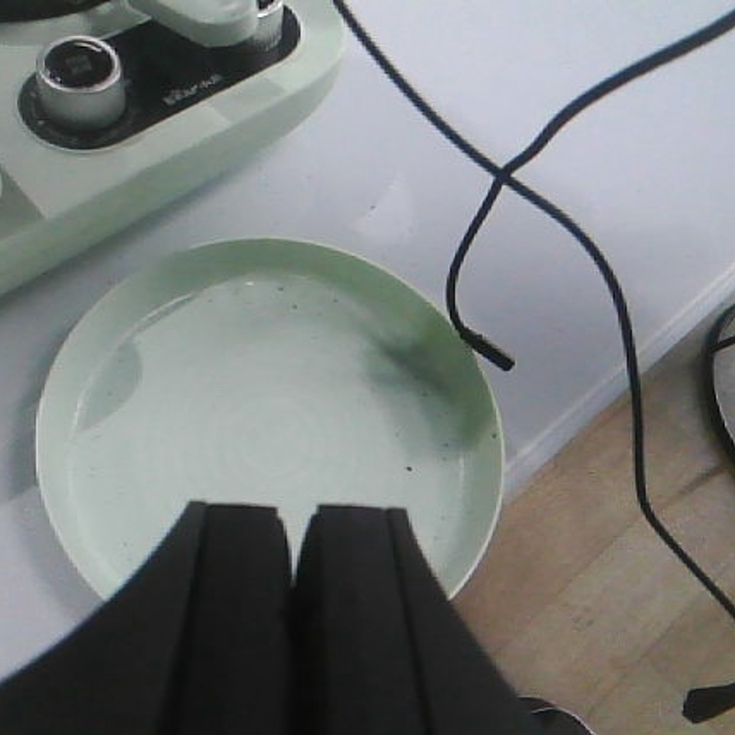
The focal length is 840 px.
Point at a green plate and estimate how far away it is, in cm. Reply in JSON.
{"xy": [275, 373], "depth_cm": 36.6}
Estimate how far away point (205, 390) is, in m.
0.358
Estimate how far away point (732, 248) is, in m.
0.443
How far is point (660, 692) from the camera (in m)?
1.135
